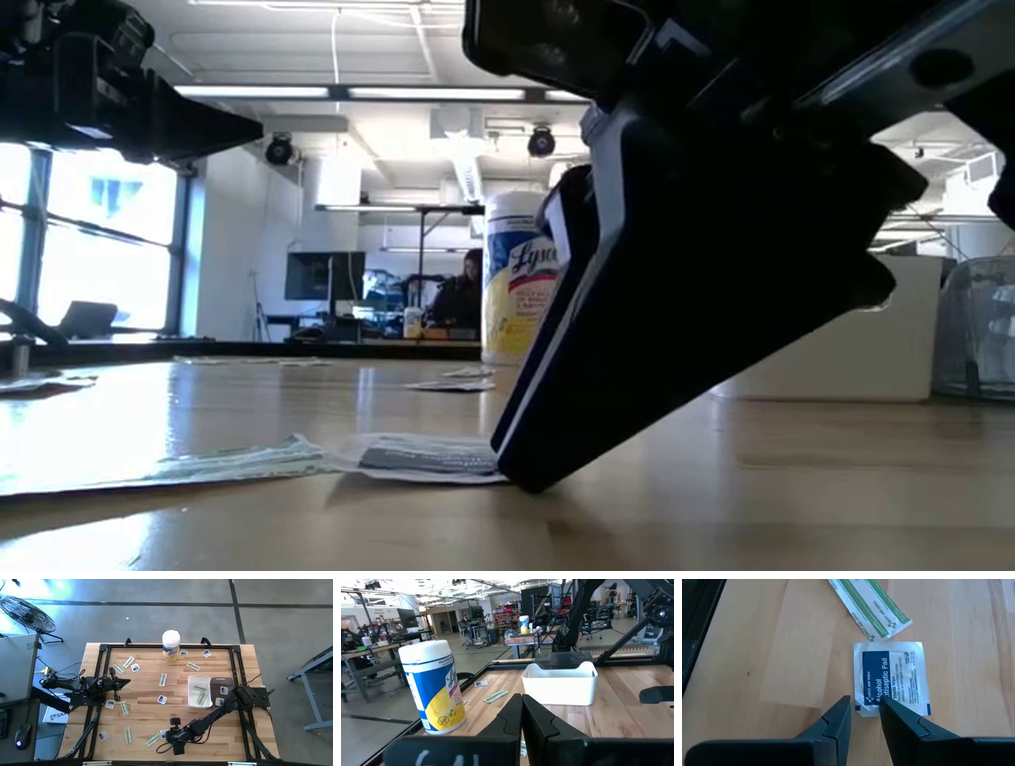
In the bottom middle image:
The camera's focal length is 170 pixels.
Compute the distance along the gripper's forward axis from the finger tips to the yellow label at (445, 709). (Unit: centimeters) Answer: 23
how much to move the arm left or right and up or down so it lines up with the yellow label at (445, 709)
(Unit: centimeters) Use signs: + is right and down. Answer: (-15, 15)
